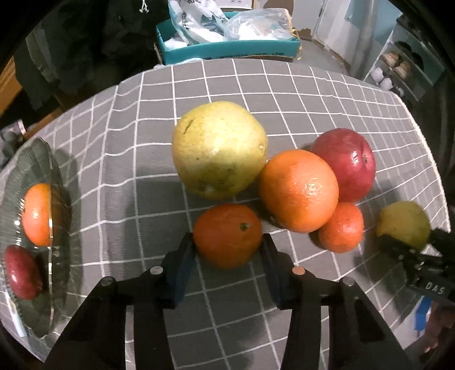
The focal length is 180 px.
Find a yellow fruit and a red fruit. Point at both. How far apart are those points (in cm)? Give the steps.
Yellow fruit: pixel (218, 141), depth ~ 9.1 cm
Red fruit: pixel (346, 152), depth ~ 11.1 cm
Difference in the image plane ~ 9.9 cm
Depth difference = 11.1 - 9.1 = 2.0 cm
Total distance = sqrt(difference in the image plane**2 + depth difference**2) = sqrt(9.9**2 + 2.0**2) = 10.1 cm
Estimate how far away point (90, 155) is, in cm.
14.2
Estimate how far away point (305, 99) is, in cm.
19.6
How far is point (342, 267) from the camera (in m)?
0.131
